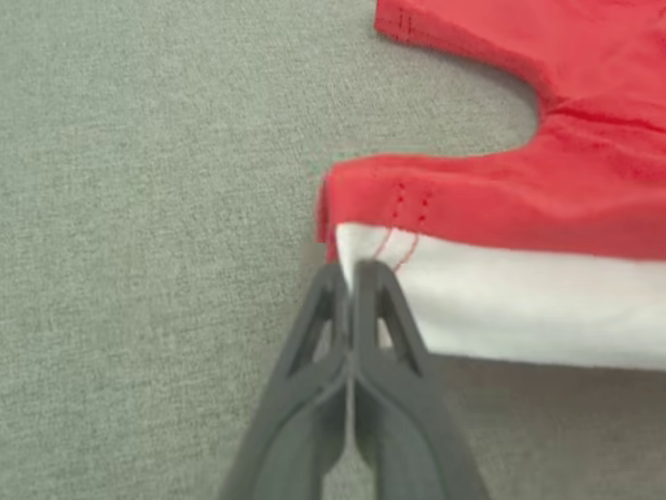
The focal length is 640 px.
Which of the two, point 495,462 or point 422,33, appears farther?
point 422,33

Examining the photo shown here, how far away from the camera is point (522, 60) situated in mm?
255

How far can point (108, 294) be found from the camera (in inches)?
7.53

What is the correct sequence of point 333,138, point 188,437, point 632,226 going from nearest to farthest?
point 632,226
point 188,437
point 333,138

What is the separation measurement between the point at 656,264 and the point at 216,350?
0.390 feet

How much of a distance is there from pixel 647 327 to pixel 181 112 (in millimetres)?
173

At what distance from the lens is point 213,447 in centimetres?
17.1

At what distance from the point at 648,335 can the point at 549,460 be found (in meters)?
0.052

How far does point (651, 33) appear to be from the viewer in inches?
10.63

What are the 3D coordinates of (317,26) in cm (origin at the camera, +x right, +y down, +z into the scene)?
(-0.7, -9.9, 27.7)

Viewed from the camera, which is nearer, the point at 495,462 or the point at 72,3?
the point at 495,462

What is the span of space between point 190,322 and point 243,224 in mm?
38

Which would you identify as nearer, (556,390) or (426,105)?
(556,390)

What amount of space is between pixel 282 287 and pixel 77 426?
6.8 cm

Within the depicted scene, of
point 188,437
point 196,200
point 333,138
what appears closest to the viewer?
point 188,437

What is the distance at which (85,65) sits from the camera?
0.251 meters

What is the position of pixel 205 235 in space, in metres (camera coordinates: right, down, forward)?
(-0.041, -0.005, 0.205)

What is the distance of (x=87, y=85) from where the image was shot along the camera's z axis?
0.243 m

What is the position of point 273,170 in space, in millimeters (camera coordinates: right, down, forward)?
(-21, -28, 223)

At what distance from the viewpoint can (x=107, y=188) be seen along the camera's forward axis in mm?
213

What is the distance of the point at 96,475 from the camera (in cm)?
16.5

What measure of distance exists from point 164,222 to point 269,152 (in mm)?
46

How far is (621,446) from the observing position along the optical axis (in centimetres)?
18.3
